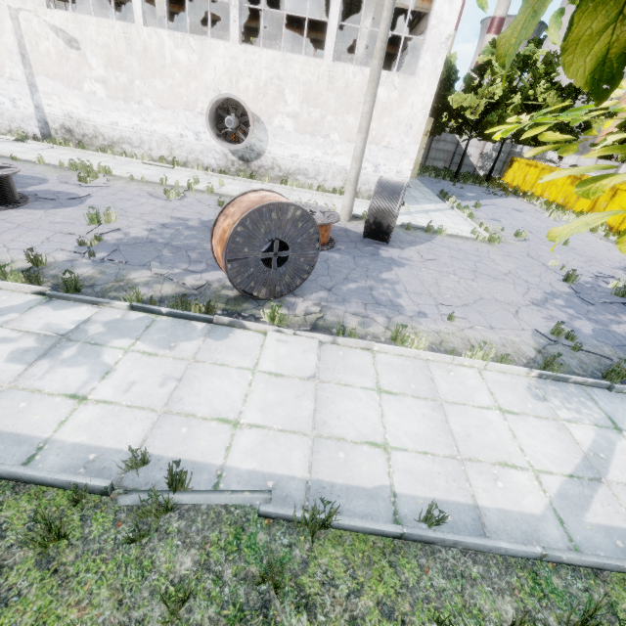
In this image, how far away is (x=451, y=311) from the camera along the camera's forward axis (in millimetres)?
7531

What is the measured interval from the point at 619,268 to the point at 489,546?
1533cm

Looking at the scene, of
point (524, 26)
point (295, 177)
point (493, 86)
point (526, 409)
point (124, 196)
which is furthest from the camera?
point (493, 86)

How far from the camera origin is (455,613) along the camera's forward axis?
2.82 m

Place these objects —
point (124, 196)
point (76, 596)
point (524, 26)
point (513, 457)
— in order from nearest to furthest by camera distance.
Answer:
point (524, 26)
point (76, 596)
point (513, 457)
point (124, 196)

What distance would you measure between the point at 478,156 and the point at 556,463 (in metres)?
39.7

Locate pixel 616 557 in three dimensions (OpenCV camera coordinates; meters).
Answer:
(3.34, 2.68, 3.44)

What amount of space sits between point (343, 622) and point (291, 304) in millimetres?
5021

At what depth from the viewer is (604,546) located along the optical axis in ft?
11.5

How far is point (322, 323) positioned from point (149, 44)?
15857mm

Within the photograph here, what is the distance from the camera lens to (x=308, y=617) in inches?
104

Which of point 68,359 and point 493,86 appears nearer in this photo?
point 68,359

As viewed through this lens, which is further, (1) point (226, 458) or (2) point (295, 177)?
(2) point (295, 177)

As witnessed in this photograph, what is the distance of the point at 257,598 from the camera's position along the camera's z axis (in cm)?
270

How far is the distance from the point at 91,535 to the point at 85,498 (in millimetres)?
359

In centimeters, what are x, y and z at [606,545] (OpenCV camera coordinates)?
(331, 262, 353)

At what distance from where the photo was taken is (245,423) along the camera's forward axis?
413 cm

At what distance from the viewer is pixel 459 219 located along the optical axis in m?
16.1

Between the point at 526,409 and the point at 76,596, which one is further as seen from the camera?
the point at 526,409

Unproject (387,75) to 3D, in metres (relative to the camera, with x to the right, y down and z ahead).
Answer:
(3.28, -10.38, 13.70)

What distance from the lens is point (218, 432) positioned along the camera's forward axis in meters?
3.96

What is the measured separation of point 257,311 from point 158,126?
47.4ft

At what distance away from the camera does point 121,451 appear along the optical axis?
11.7 feet
